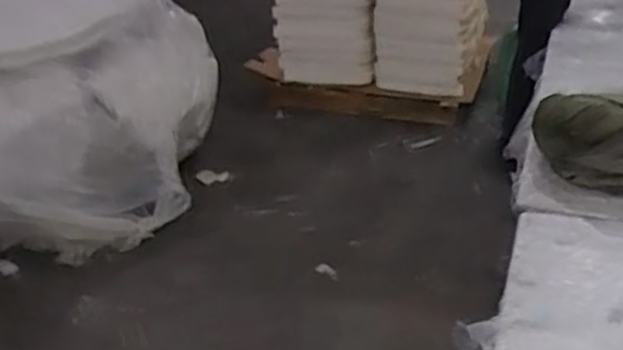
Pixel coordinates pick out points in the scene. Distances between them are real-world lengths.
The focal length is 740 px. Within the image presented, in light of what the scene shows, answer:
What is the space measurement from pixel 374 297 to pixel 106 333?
0.781 metres

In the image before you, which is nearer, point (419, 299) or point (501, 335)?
point (501, 335)

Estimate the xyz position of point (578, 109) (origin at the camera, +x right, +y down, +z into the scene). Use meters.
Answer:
(0.583, -0.143, 1.564)

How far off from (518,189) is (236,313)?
1.019 m

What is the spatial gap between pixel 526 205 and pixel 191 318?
1133 millimetres

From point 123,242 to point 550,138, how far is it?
153.2 cm

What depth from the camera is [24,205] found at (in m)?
2.312

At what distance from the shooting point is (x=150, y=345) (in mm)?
2156

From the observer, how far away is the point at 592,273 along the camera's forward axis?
130.2 centimetres

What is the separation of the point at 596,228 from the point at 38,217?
1.680 m

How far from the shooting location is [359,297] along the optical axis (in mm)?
2321

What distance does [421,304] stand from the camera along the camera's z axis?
2242 mm

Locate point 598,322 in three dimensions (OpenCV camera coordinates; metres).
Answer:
(0.472, 0.244, 1.181)

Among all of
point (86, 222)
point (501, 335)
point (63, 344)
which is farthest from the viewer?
point (86, 222)

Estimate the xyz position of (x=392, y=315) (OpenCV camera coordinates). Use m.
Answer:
(0.247, 0.419, 2.222)

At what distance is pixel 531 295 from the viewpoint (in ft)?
4.160

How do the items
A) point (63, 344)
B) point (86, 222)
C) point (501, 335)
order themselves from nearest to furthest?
point (501, 335) < point (63, 344) < point (86, 222)

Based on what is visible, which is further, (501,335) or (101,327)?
(101,327)

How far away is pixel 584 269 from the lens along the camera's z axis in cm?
131.4

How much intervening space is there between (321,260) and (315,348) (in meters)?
0.414

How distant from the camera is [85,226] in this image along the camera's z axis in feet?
7.922

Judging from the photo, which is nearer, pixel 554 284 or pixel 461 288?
pixel 554 284

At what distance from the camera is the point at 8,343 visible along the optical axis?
2.124 m
